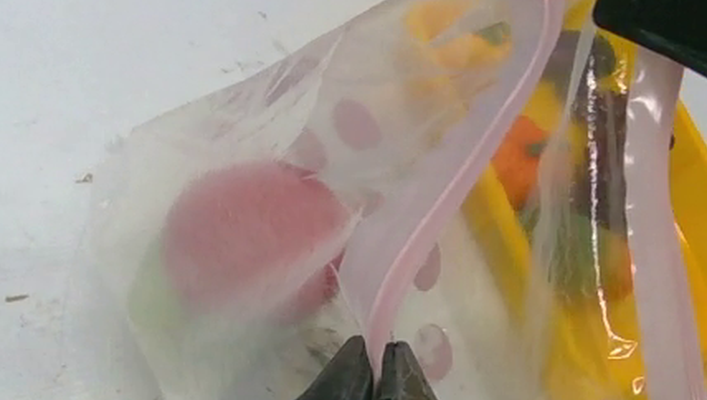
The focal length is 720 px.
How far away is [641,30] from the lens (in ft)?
0.656

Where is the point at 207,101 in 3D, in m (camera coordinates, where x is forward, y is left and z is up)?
(0.546, 0.106, 0.071)

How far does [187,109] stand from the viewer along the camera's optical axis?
0.542 meters

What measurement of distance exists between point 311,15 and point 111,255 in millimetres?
272

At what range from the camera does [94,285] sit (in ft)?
1.527

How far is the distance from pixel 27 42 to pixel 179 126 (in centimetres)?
11.8

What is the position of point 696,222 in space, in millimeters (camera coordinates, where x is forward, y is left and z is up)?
(639, -317, -20)

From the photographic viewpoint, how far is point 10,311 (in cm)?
44.2

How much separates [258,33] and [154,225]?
19.2cm

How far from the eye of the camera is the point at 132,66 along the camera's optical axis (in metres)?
0.547

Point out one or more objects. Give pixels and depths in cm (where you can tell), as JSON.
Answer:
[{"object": "pink strip", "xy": [377, 357], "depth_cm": 12.9}, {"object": "zipper", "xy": [676, 364]}]

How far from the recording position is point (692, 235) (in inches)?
25.34

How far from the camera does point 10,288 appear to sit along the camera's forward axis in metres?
0.448

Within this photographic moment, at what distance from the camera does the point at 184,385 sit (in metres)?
0.446

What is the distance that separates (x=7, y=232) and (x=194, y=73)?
180 mm
